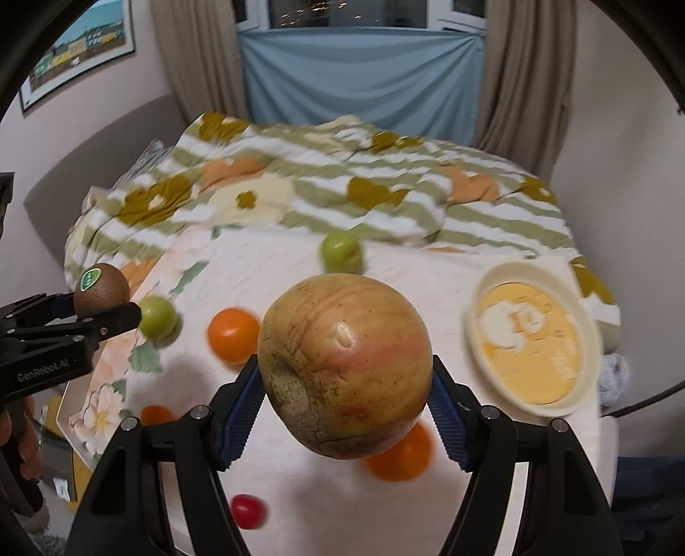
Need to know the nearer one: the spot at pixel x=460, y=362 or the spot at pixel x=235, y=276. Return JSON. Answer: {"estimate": "spot at pixel x=460, y=362"}
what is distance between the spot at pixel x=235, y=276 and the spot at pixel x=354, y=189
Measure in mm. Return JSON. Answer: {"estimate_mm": 485}
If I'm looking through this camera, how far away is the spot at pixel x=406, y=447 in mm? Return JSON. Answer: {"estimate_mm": 165}
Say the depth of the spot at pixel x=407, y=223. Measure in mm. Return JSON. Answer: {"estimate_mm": 568}
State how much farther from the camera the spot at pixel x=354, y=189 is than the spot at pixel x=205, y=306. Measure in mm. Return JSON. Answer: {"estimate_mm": 394}
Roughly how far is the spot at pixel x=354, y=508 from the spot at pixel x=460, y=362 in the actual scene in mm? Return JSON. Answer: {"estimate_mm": 175}
